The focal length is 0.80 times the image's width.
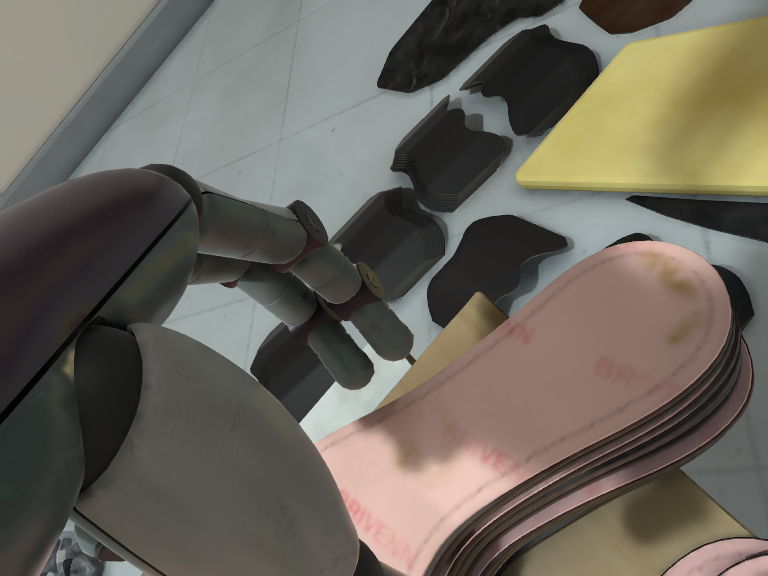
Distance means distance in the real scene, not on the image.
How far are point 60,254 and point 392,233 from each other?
0.777 m

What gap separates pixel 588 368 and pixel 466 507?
5.8 centimetres

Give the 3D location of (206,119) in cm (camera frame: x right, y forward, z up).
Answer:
(-40.1, 140.7, 38.1)

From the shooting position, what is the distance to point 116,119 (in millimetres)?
1701

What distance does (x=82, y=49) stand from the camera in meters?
1.581

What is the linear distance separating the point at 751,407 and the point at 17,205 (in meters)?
0.629

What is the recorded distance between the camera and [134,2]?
1.583 meters

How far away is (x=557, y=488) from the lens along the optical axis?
0.661 feet

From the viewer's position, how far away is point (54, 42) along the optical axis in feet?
5.059

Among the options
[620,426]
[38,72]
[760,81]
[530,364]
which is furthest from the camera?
[38,72]

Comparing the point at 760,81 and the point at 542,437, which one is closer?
the point at 542,437

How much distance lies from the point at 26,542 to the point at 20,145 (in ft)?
6.094

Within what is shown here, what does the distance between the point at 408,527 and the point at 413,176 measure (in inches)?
29.07

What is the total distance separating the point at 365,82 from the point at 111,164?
821 mm

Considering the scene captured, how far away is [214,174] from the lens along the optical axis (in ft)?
4.219

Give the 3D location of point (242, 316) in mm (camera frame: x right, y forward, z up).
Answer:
(-237, 1041, -48)

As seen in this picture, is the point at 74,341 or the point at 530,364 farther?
the point at 530,364

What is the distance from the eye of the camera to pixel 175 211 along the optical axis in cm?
11.1

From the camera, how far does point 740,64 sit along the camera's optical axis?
0.691m

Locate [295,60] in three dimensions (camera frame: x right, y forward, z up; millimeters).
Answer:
(-184, 1293, 473)

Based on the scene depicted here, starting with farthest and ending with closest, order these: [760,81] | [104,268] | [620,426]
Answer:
[760,81], [620,426], [104,268]

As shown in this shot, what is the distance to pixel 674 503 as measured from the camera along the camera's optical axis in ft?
0.716

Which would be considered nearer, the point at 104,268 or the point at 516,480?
the point at 104,268
